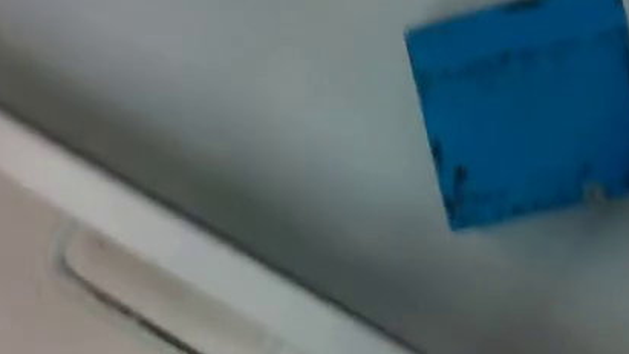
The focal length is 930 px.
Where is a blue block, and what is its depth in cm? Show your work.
Position in the image: (528, 83)
Opposite edges: (510, 3), (557, 207)
Apparent size = √((557 - 510)² + (207 - 3)²) = 209 px
Actual size ≈ 5.0 cm
Distance from the camera = focal length × actual size / apparent size = 930 × 5.0 / 209 = 22.2 cm
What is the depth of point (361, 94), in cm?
27.9
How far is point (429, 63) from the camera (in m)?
0.222
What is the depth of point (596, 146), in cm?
21.9
